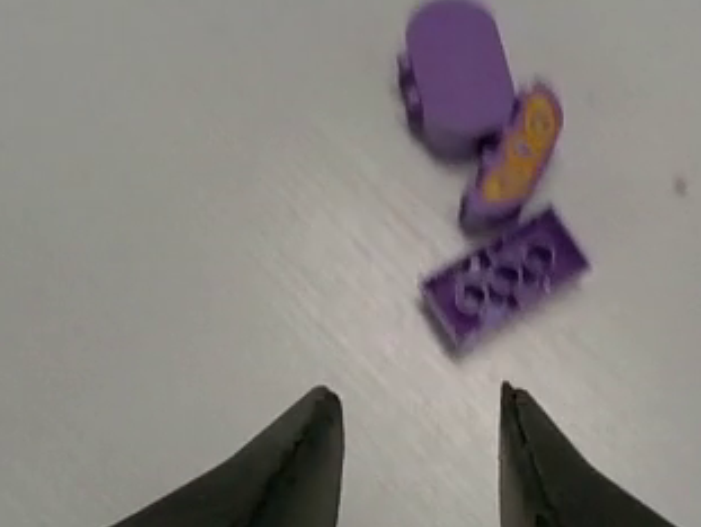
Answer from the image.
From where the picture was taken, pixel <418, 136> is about 15.6 in away.
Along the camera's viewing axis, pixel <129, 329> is 15.0 in out.
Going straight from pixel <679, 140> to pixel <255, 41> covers 7.8 in.
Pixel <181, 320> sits 15.0 in from the camera.
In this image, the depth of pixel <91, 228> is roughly 15.5 in.
